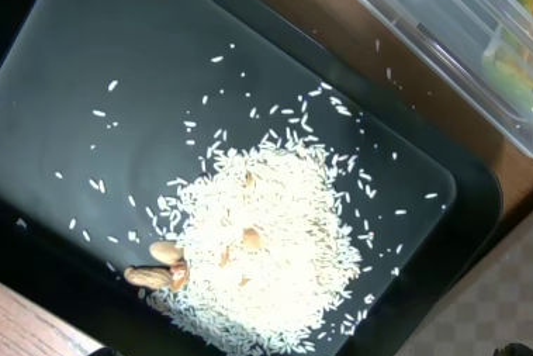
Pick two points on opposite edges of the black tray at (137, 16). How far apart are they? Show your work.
Physical size ≈ 18.9 cm
Opposite edges: (88, 332), (277, 16)
Size in pixels = √((277 - 88)² + (332 - 16)²) = 368 px
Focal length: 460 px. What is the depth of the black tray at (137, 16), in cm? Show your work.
Depth = focal length × physical size / size in pixels = 460 × 18.9 / 368 = 23.6 cm
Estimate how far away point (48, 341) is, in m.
0.282
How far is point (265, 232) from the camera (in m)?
0.260
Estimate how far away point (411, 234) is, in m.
0.266
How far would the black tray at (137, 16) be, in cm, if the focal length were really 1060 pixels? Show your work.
Depth = focal length × physical size / size in pixels = 1060 × 18.9 / 368 = 54.4 cm
